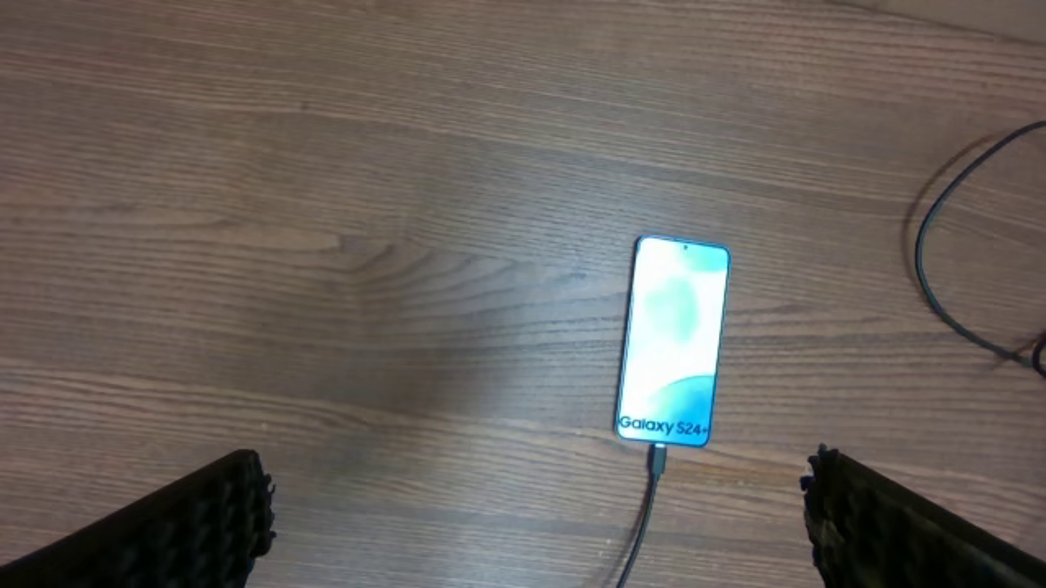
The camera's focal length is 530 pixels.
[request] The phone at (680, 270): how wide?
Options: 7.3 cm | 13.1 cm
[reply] 7.3 cm
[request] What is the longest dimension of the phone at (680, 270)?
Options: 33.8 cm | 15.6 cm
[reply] 15.6 cm
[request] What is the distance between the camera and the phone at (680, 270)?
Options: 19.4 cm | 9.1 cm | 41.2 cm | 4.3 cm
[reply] 41.2 cm
